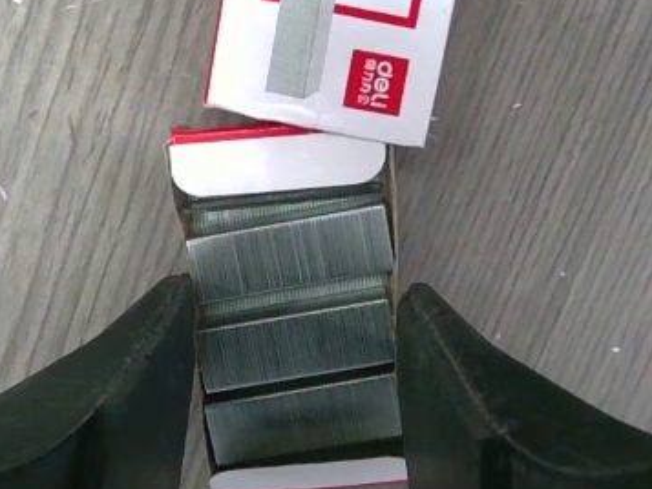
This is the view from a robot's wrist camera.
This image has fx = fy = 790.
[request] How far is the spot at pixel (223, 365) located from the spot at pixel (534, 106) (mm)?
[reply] Around 77 millimeters
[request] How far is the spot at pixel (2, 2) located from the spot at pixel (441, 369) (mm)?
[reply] Around 98 millimeters
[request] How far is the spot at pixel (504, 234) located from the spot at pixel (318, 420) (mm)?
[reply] Around 51 millimeters
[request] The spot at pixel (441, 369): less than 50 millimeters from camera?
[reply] No
